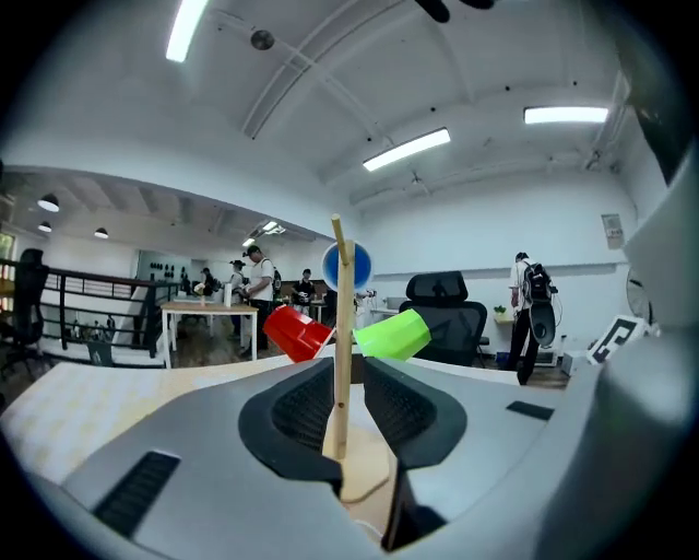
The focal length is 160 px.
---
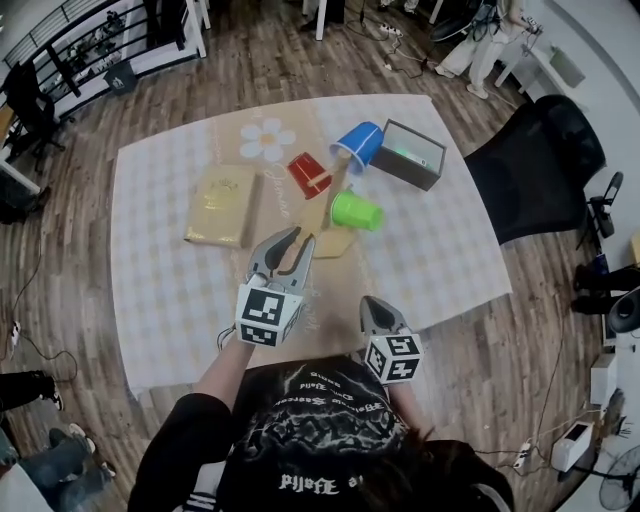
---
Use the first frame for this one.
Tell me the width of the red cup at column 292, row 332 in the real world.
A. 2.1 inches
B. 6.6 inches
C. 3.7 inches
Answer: A
